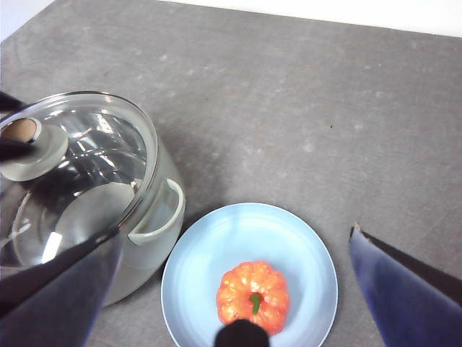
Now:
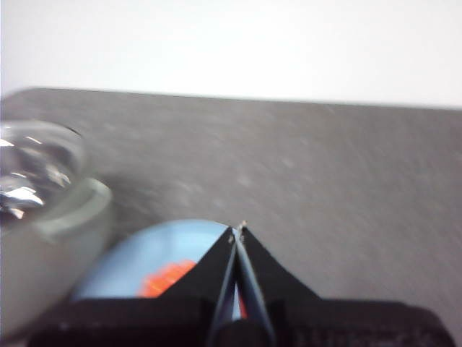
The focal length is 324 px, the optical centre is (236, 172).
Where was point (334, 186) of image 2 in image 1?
[406, 164]
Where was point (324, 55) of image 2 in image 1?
out of view
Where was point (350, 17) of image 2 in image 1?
out of view
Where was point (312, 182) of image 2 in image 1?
[383, 156]
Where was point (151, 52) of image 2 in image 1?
out of view
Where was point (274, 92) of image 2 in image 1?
[349, 14]
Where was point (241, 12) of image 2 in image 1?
out of view
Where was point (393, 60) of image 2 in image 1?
out of view
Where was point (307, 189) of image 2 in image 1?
[376, 165]
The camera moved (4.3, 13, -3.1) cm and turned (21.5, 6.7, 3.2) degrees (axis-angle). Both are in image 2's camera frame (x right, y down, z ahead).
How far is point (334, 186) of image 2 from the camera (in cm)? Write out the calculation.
Same point in image 1: (406, 164)
Lens distortion: small
With the camera's turn undone = (406, 164) rotated by (-21.5, -6.7, -3.2) degrees = (371, 279)
Parallax in y = 279 − 186 = 93 px
Pixels from centre = 279 − 172 = 107 px
Depth = (focal length × move down − pixels from centre × move ahead) ÷ parallax = (324 × 13 − 107 × (-3.1)) ÷ 93 = (4212 − (-331.7)) ÷ 93 = 4543.7 ÷ 93 = 48.9 cm
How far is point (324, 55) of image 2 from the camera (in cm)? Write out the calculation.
Same point in image 1: out of view, so can't triangulate
Estimated depth ≈ 70.6 cm
